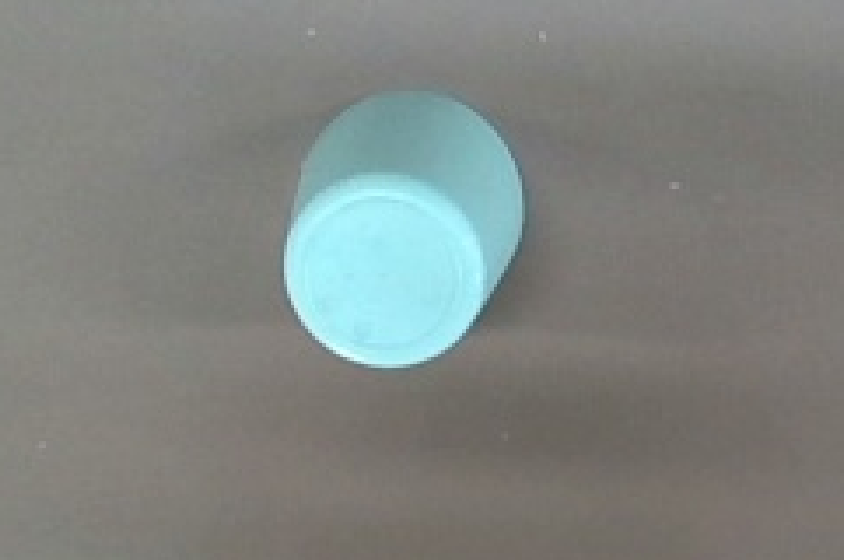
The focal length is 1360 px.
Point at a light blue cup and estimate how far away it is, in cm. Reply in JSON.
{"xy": [407, 194], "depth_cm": 36.6}
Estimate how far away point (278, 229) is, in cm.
45.8
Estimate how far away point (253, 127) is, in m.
0.445
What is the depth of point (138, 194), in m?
0.454
